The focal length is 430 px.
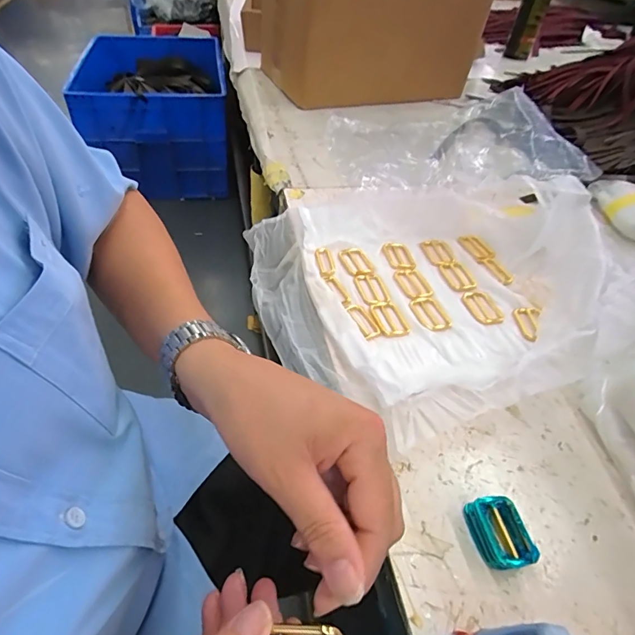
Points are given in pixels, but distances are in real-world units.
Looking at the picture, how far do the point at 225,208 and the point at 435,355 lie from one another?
5.552 feet

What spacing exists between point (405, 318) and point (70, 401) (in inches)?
12.80

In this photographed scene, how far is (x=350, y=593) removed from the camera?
7.78 inches

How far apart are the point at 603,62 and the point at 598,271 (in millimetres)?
733

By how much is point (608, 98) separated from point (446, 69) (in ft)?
1.218

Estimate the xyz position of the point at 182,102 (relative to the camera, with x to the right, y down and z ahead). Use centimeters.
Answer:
(-57.0, -89.8, 180.0)

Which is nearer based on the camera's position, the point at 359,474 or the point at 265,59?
the point at 359,474

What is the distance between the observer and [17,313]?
185 millimetres

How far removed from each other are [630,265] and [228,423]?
0.545 meters

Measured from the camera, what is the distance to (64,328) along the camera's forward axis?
0.685ft

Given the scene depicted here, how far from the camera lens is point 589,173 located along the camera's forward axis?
2.109 feet

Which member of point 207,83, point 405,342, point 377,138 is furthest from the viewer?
point 207,83

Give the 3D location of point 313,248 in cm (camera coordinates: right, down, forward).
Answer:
(-0.6, -7.9, 50.6)

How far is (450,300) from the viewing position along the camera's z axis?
0.482 metres

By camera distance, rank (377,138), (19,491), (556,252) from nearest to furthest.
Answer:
1. (19,491)
2. (556,252)
3. (377,138)

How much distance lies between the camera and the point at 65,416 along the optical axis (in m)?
0.213

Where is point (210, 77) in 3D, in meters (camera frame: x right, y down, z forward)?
(-0.550, -1.209, 2.194)

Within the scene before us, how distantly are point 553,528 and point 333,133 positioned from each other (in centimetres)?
64.7

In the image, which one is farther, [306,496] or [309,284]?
[309,284]

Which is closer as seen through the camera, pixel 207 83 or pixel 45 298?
pixel 45 298

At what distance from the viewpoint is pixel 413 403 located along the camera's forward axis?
1.151 feet

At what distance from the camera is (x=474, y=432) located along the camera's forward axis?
368mm

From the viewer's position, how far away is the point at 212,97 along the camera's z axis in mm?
1775
